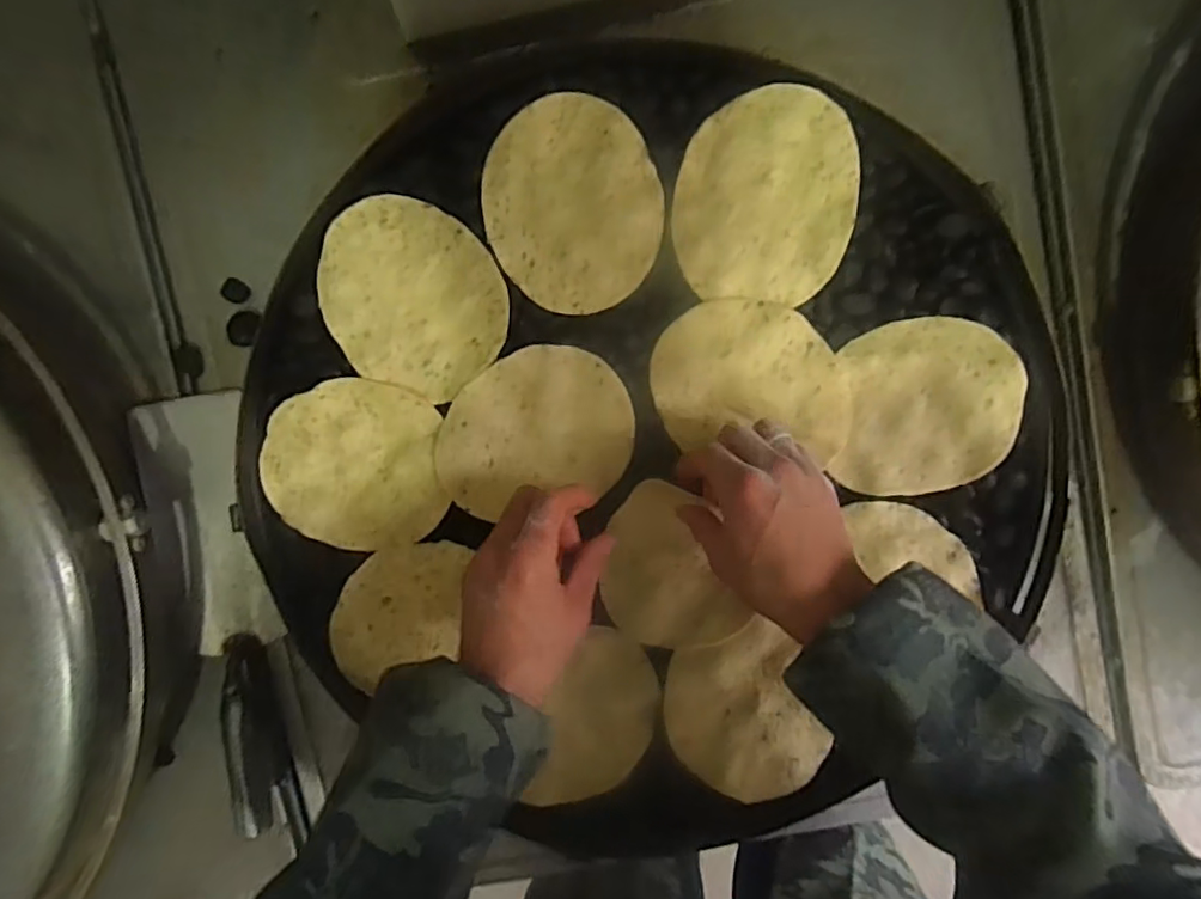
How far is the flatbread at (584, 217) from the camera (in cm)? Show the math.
Edge pixels: (573, 92), (573, 315)
Real size ≈ 15.0 cm
Size in the image = 315 - 92 = 223 px
Focal length ≈ 700 px
Distance from the camera = focal length × real size / size in the image = 700 × 15.0 / 223 = 47.1 cm
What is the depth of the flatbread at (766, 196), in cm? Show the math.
Edge pixels: (770, 83), (772, 303)
Real size ≈ 14.3 cm
Size in the image = √((772 - 770)² + (303 - 83)²) = 220 px
Distance from the camera = focal length × real size / size in the image = 700 × 14.3 / 220 = 45.5 cm
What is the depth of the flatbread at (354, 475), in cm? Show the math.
Edge pixels: (258, 466), (435, 467)
Real size ≈ 12.4 cm
Size in the image = √((435 - 258)² + (467 - 466)²) = 177 px
Distance from the camera = focal length × real size / size in the image = 700 × 12.4 / 177 = 49.0 cm
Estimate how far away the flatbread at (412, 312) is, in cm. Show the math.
Edge pixels: (428, 203), (429, 401)
Real size ≈ 13.4 cm
Size in the image = √((429 - 428)² + (401 - 203)²) = 198 px
Distance from the camera = focal length × real size / size in the image = 700 × 13.4 / 198 = 47.4 cm
